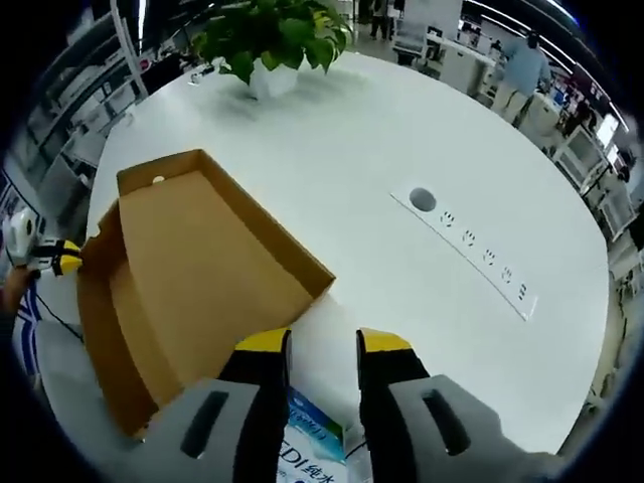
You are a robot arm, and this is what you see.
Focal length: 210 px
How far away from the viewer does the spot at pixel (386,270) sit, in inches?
9.1 inches
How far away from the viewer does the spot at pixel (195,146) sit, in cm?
37.5 centimetres
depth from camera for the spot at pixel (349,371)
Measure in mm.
184 millimetres
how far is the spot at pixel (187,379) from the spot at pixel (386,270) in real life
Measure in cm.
22.6 centimetres
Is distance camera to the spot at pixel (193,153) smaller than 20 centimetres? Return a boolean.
false
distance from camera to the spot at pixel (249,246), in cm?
22.9 centimetres
